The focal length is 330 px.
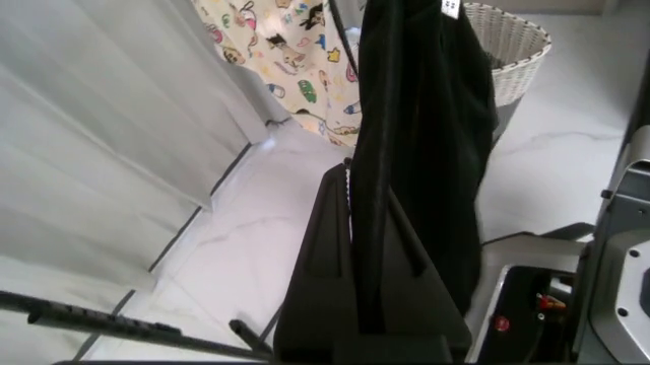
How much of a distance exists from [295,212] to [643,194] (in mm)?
1074

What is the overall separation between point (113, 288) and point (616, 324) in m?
1.455

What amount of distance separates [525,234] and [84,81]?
4.309 feet

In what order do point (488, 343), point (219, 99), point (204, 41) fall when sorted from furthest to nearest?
point (219, 99), point (204, 41), point (488, 343)

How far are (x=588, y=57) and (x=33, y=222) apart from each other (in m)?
2.005

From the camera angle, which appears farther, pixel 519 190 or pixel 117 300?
pixel 117 300

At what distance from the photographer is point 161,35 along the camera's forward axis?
1144mm

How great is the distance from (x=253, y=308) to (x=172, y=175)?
2.044 feet

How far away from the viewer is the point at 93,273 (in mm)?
1148

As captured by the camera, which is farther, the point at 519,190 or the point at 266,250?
the point at 266,250

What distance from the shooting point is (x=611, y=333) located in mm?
307

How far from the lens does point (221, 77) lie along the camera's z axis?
52.26 inches

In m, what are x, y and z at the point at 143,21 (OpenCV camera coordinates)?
(-0.590, -0.536, 1.081)

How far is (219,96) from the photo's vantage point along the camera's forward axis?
1.392 m

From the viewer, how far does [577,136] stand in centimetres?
108.6

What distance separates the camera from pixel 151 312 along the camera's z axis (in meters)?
1.282

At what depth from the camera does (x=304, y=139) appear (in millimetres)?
1509

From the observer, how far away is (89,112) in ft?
3.449

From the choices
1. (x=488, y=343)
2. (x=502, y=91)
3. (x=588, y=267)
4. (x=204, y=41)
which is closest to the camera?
(x=588, y=267)

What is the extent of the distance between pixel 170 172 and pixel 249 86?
0.487 m

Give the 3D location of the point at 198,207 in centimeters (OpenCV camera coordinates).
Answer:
(-54.9, 10.6, 146.3)

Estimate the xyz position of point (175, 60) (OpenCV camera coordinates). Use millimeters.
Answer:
(-543, -455, 1210)
